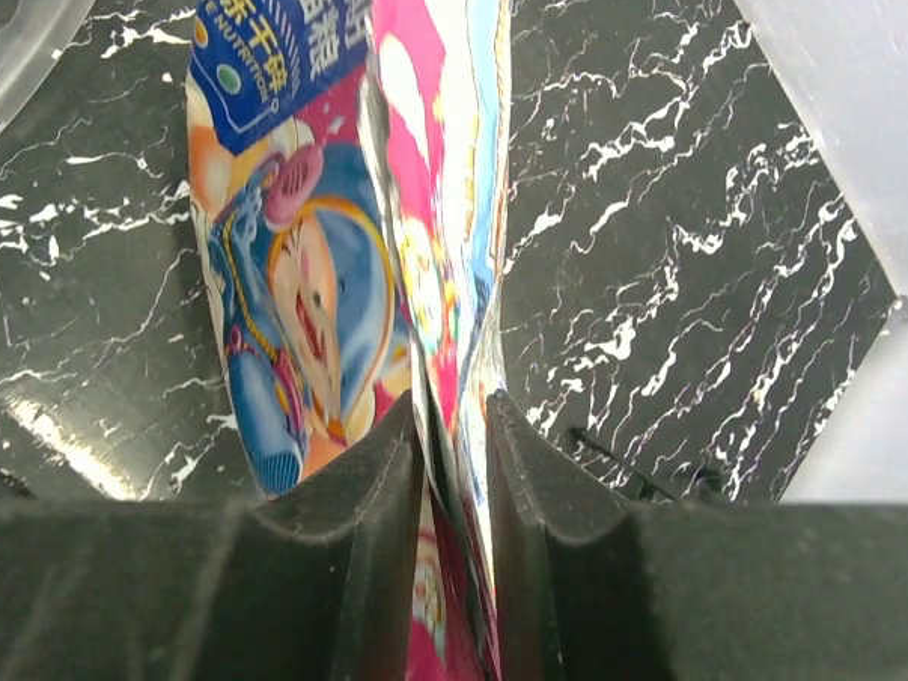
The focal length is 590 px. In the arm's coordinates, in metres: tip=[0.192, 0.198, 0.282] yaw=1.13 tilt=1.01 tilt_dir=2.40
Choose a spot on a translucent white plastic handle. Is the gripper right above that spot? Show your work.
Translucent white plastic handle: pixel (27, 47)
Spot straight below the gripper: (287, 383)
Gap right in the image ≈ -0.148 m
Gap up in the image ≈ 0.187 m
Image right, in the arm's axes = (cos(yaw), sin(yaw)) = (cos(1.13), sin(1.13)) = (0.427, 0.904)
Image up, in the arm's axes = (-sin(yaw), cos(yaw)) = (-0.904, 0.427)
Move = gap right · image right + gap up · image up = -0.148 · (0.427, 0.904) + 0.187 · (-0.904, 0.427) = (-0.232, -0.054) m
Target = tip + move = (0.192, 0.198) + (-0.232, -0.054) = (-0.040, 0.144) m
Distance to move = √((-0.232)² + (-0.054)²) = 0.238 m
Lined up (within 0.02 m)? 0.238 ≥ 0.02, so no
